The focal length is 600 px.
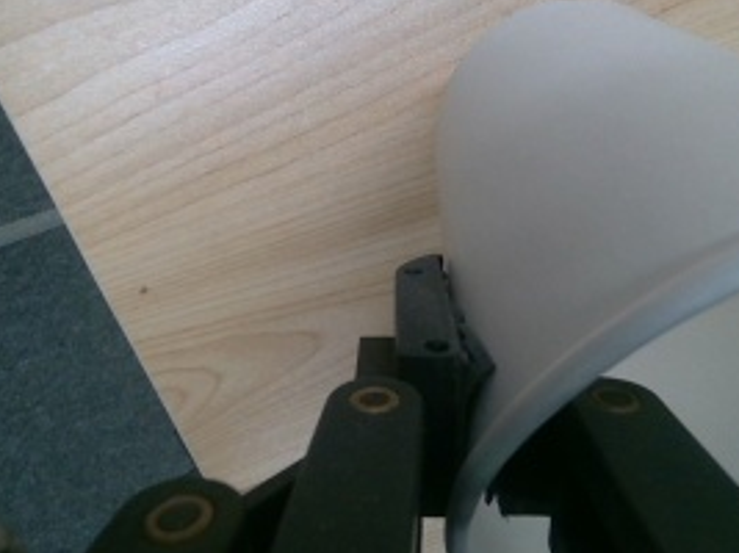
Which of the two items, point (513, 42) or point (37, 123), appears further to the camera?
point (37, 123)

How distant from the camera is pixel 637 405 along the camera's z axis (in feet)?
0.231

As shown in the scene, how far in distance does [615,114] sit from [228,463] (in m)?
0.192

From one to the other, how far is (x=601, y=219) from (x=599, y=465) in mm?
29

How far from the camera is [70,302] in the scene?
902 mm

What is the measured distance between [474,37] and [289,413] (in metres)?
0.143

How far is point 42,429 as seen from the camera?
965 millimetres

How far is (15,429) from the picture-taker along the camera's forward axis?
3.160 ft

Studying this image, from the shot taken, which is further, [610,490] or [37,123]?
[37,123]

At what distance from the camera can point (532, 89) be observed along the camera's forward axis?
0.112 meters

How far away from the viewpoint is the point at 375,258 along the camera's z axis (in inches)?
7.96

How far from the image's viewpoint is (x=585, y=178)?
0.080 m

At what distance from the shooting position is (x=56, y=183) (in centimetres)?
19.4

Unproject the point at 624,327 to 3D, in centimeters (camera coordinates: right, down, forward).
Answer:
(2.7, 0.5, 6.2)

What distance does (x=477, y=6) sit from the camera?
0.178 meters

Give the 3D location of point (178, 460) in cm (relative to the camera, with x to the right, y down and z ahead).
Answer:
(-31.0, 30.0, 99.3)

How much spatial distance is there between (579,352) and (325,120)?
14.1 cm

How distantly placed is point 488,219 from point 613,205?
0.083 ft

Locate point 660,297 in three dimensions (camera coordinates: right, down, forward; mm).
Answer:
(30, 2, 60)

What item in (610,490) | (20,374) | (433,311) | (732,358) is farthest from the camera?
(20,374)

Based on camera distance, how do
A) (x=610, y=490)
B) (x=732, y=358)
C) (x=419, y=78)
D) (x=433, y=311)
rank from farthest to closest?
(x=419, y=78), (x=732, y=358), (x=433, y=311), (x=610, y=490)

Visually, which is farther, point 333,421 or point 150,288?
point 150,288
